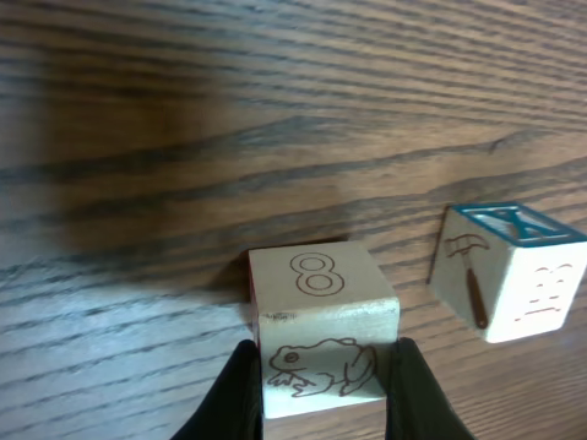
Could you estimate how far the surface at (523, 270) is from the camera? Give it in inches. 4 in
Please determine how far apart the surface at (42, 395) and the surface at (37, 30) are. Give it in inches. 3 in
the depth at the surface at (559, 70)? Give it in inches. 4 in
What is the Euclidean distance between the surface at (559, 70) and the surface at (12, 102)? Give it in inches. 5 in
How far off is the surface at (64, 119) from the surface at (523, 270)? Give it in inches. 4 in
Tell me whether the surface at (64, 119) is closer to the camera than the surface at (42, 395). yes
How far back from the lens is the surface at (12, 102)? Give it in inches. 3 in
